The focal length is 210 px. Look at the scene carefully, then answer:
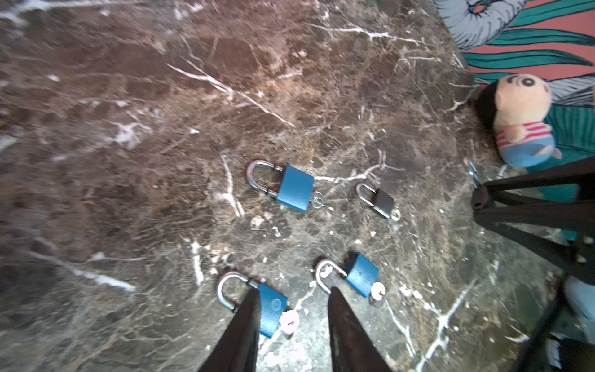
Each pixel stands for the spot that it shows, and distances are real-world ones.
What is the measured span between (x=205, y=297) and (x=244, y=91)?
0.230m

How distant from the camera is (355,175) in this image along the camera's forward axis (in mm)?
306

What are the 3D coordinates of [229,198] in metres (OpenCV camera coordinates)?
(-0.070, 0.020, 0.237)

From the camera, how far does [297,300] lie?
233 millimetres

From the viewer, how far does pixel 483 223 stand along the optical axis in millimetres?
197

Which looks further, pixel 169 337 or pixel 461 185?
pixel 461 185

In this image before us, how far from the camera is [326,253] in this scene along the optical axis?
259 millimetres

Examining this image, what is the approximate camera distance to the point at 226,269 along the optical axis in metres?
0.217

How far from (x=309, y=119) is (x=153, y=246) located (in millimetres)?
236

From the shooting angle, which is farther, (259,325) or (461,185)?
(461,185)

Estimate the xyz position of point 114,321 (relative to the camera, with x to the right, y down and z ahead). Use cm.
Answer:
(-15.0, 11.4, 17.8)

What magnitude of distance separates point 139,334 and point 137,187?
0.124m

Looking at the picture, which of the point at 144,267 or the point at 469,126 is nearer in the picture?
the point at 144,267

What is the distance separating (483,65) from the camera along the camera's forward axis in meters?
0.540

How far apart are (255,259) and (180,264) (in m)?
0.074

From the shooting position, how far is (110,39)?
237mm

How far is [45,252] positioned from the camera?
0.174 meters

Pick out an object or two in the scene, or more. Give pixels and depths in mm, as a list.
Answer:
- small black padlock (383, 203): 294 mm
- open blue padlock (362, 273): 252 mm
